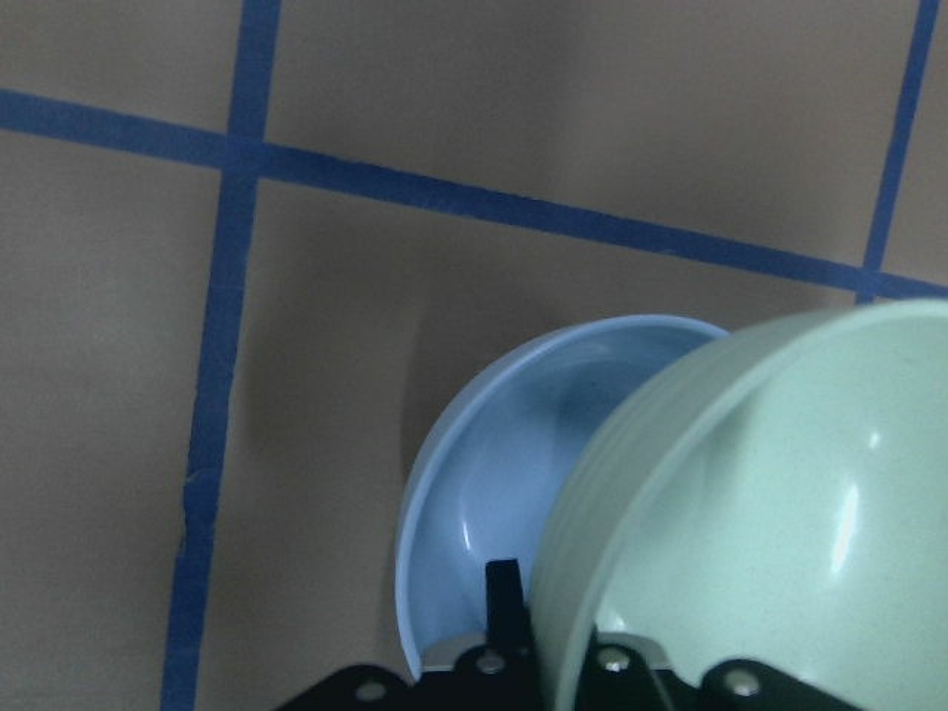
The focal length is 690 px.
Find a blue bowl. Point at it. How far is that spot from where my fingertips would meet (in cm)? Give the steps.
Where the fingertips would meet: pixel (531, 604), depth ≈ 16.0 cm
Blue bowl: pixel (495, 459), depth ≈ 22.1 cm
Forward = object depth − fingertip depth = 22.1 − 16.0 = 6.1 cm
Right of the fingertips ≈ -0.7 cm
Down from the fingertips ≈ -2.5 cm
Total distance = √(forward² + right² + down²) = √(6.1² + (-0.7)² + (-2.5)²) = 6.6 cm
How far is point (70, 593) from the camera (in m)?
0.199
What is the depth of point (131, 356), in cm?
19.4
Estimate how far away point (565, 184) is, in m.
0.227
